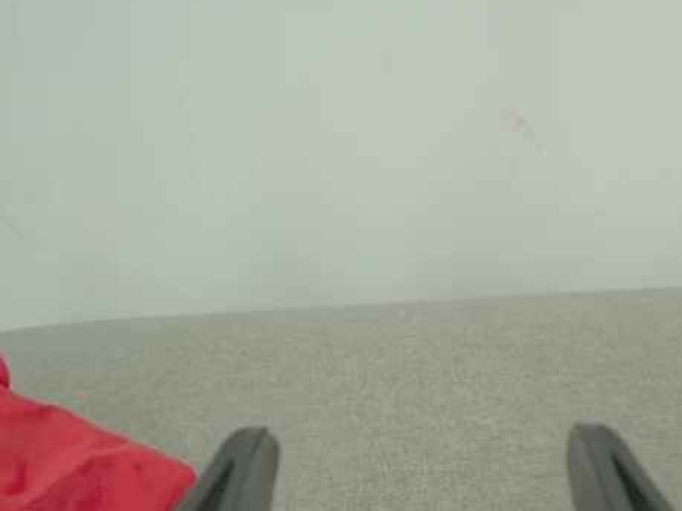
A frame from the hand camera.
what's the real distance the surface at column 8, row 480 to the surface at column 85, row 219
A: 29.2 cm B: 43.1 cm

B

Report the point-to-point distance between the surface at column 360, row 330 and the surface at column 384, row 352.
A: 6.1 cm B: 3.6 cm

B

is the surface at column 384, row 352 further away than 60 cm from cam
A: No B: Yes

A

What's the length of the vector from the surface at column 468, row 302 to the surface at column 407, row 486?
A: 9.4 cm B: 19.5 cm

B

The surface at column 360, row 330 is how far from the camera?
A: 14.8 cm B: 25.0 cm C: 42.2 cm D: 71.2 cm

C

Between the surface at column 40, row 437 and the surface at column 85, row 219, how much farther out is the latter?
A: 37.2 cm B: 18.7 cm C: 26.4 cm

A

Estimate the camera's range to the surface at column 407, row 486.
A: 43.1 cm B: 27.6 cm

B

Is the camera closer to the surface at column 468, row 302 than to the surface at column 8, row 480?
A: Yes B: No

B

